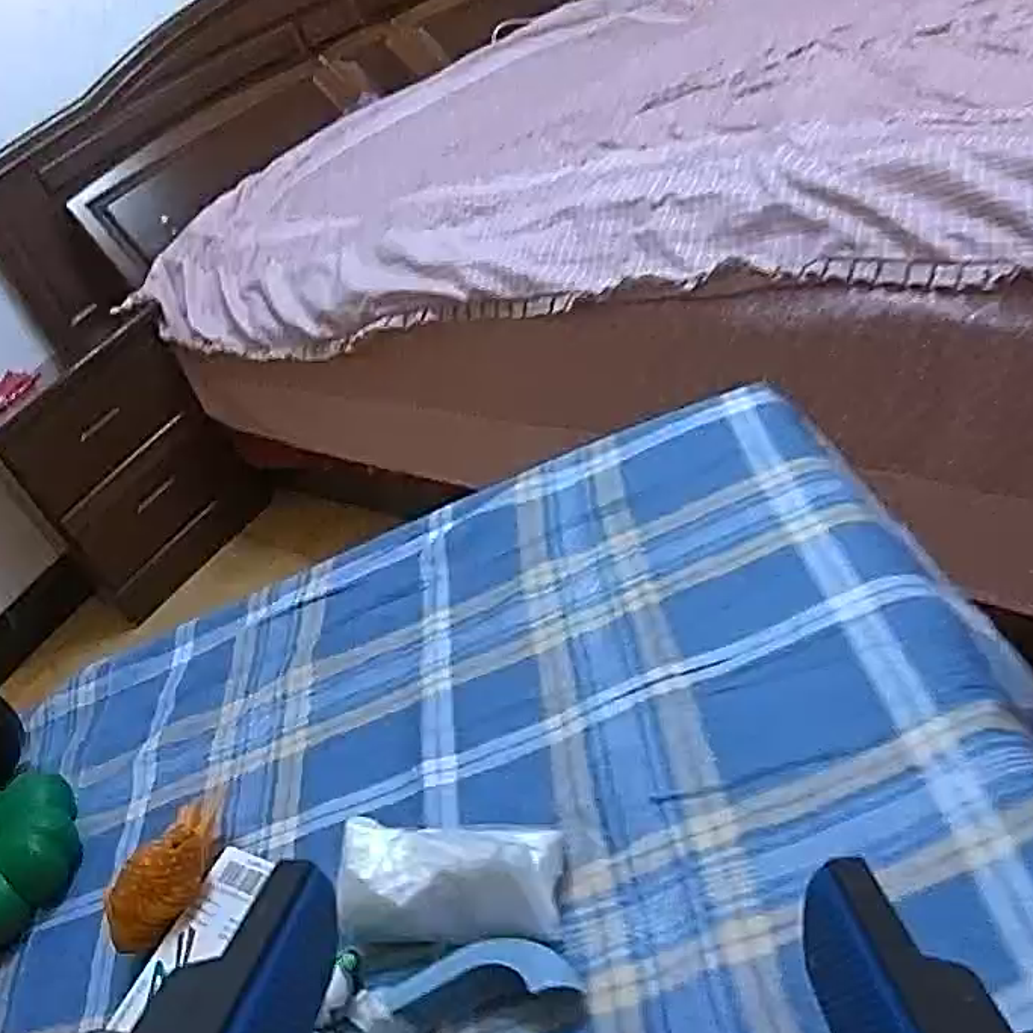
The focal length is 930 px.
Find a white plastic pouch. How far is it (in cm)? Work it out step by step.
Location: (483, 882)
Edges: (449, 829), (449, 944)
Apparent span = 944 - 829 = 115 px
Physical span ≈ 3.3 cm
Distance = focal length * physical span / apparent span = 930 * 3.3 / 115 = 26.7 cm
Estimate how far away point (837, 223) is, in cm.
71.0
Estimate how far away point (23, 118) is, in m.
1.580
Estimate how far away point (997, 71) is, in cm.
84.1
